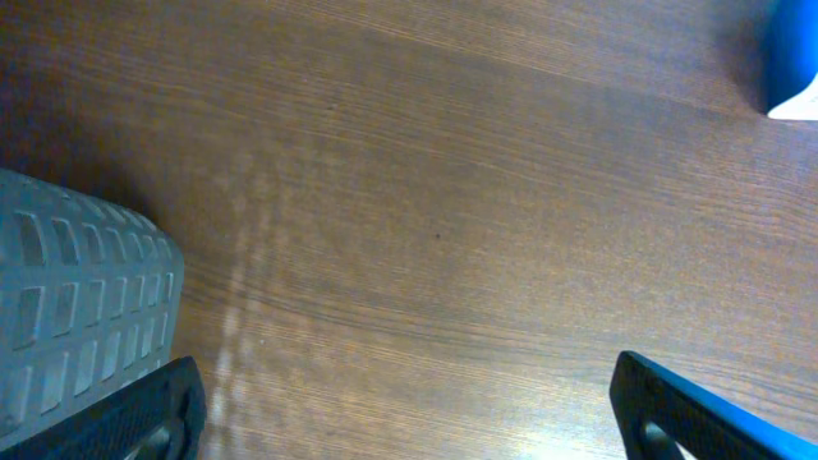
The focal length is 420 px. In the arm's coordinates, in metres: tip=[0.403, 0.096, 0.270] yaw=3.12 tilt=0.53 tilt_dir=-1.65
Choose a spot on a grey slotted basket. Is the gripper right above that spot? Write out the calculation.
Grey slotted basket: pixel (92, 266)
Going straight down, the gripper lands at: (397, 290)
Error right in the image ≈ -0.169 m
Error up in the image ≈ 0.021 m
Image right, in the arm's axes = (cos(yaw), sin(yaw)) = (cos(3.12), sin(3.12)) = (-1.000, 0.022)
Image up, in the arm's axes = (-sin(yaw), cos(yaw)) = (-0.022, -1.000)
Move = error right * image right + error up * image up = -0.169 * (-1.000, 0.022) + 0.021 * (-0.022, -1.000) = (0.169, -0.025) m
Goal = tip + move = (0.403, 0.096) + (0.169, -0.025) = (0.572, 0.071) m
Length of the move = sqrt(0.169^2 + (-0.025)^2) = 0.171 m
Lined up (within 0.02 m)? 0.171 >= 0.02, so no
